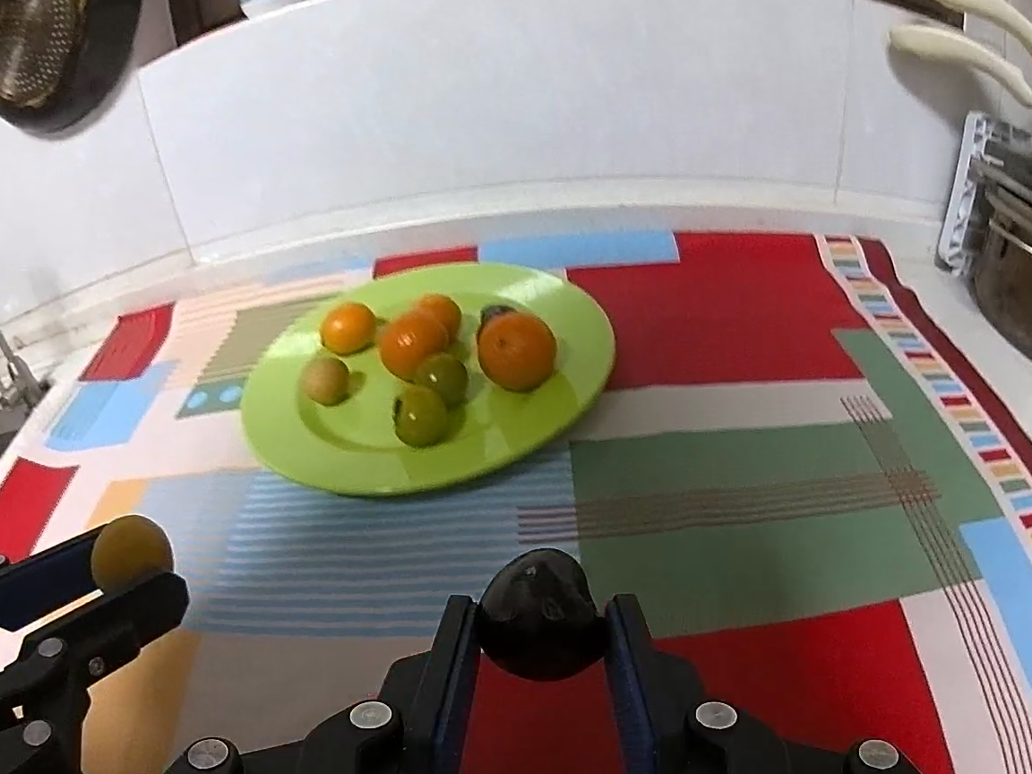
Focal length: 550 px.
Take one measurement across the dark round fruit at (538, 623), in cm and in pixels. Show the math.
Physical span ≈ 2.7 cm
Opposite edges: (509, 563), (565, 678)
Apparent span = √((565 − 509)² + (678 − 563)²) = 128 px
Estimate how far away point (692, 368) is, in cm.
30.6
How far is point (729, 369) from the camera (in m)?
0.303
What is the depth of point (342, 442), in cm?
27.3
